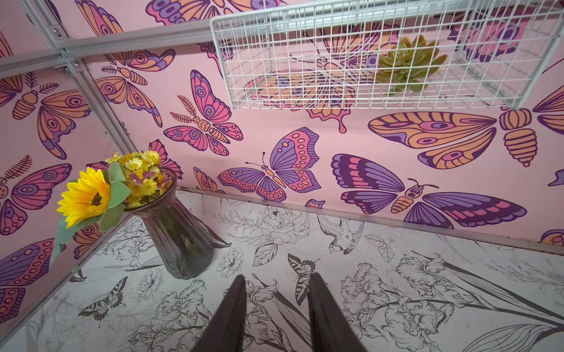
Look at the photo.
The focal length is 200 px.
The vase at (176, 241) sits 37 cm from the camera.
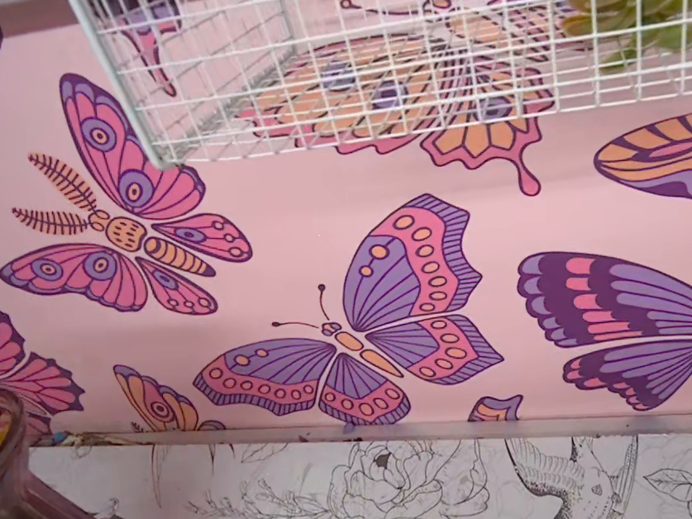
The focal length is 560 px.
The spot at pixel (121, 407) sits 65 cm from the camera.
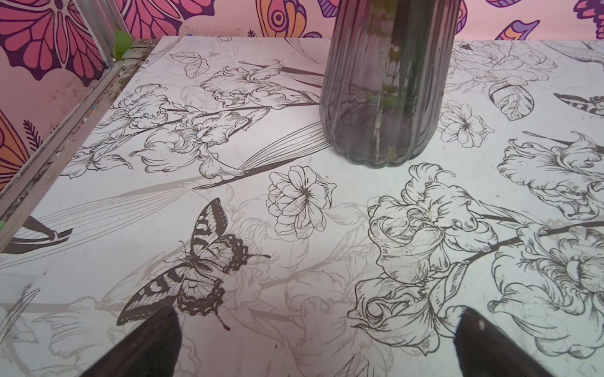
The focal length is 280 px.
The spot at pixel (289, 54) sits 35 cm from the camera.
